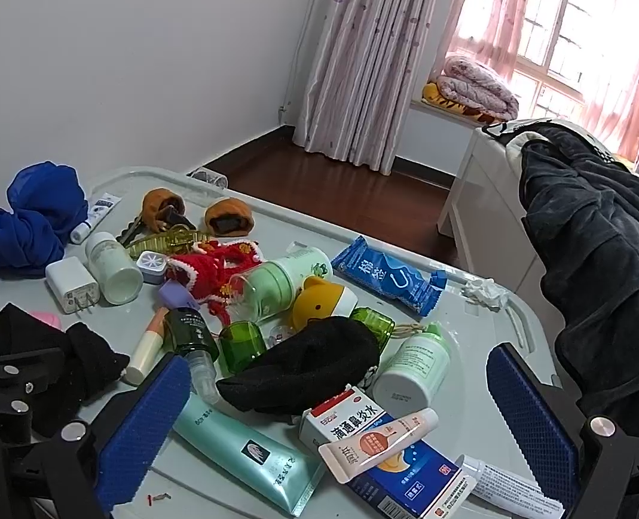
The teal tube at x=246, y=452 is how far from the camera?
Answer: 7.8in
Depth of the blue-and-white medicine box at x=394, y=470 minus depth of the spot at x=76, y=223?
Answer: -5.6in
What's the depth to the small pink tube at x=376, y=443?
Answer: 7.9in
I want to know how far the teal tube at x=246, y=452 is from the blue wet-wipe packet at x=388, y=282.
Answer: 10.0in
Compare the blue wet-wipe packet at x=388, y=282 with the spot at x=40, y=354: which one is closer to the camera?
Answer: the spot at x=40, y=354
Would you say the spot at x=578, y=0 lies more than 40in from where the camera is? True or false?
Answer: true
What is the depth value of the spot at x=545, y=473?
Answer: 2.6in
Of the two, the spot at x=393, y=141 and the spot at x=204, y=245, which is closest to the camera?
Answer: the spot at x=204, y=245
